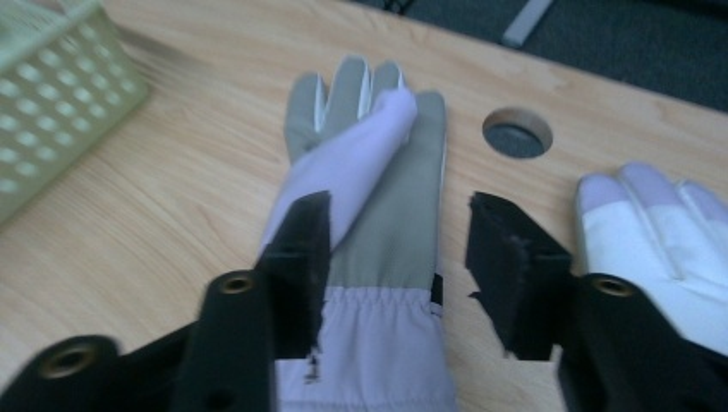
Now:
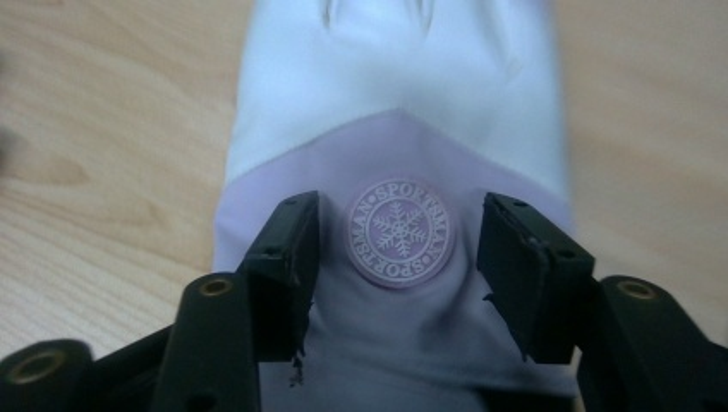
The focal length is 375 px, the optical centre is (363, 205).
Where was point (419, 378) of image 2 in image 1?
out of view
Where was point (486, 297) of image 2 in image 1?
moved
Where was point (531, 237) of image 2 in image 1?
on the gripper
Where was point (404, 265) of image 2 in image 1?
out of view
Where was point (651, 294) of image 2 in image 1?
on the gripper
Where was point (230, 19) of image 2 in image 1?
hidden
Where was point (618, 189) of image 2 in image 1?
out of view
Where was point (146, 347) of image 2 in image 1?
on the gripper
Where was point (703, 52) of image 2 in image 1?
out of view
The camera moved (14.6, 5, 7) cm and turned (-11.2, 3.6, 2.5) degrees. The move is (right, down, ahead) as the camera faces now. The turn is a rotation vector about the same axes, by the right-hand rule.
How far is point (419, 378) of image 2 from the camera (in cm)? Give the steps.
Same point in image 1: out of view, so can't triangulate
Estimated depth ≈ 9.8 cm
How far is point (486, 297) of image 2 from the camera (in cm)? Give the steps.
Same point in image 1: it moved, so can't triangulate
Estimated depth ≈ 10.4 cm
